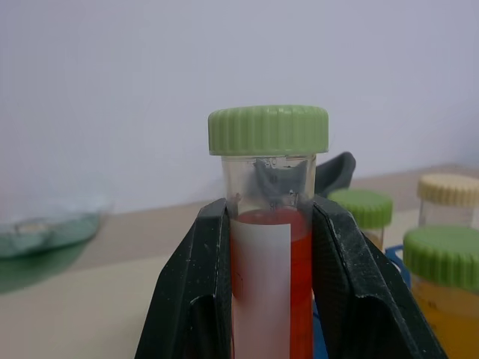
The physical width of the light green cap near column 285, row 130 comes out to 1 cm.
